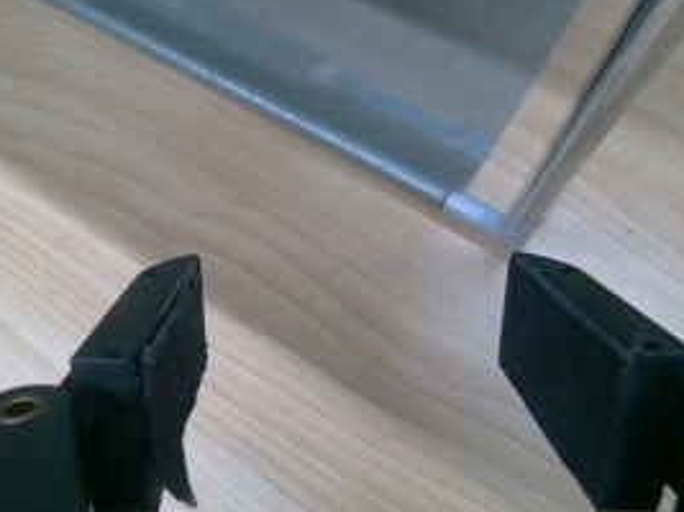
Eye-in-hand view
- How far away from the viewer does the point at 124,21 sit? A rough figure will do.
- 275 millimeters
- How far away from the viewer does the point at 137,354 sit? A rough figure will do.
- 68 millimeters
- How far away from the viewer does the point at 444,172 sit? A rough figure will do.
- 243 millimeters
